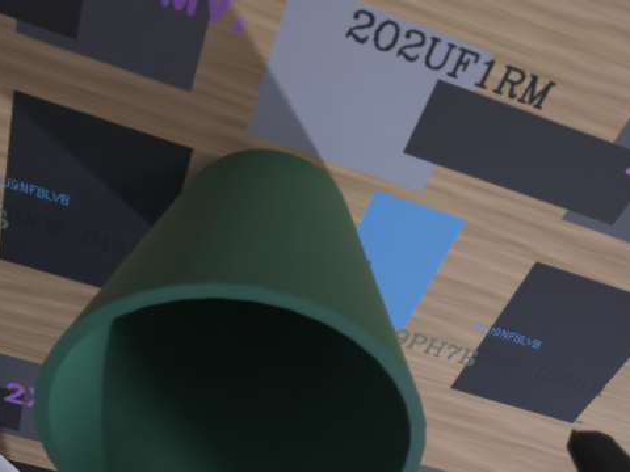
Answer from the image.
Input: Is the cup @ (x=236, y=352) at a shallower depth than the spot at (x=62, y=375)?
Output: no
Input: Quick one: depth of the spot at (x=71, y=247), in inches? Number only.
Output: 7.8
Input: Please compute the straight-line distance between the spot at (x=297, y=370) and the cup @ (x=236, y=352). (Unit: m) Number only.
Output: 0.020
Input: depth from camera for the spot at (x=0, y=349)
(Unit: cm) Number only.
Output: 22.2
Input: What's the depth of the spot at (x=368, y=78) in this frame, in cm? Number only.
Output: 16.7
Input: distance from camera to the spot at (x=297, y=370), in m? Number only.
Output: 0.177
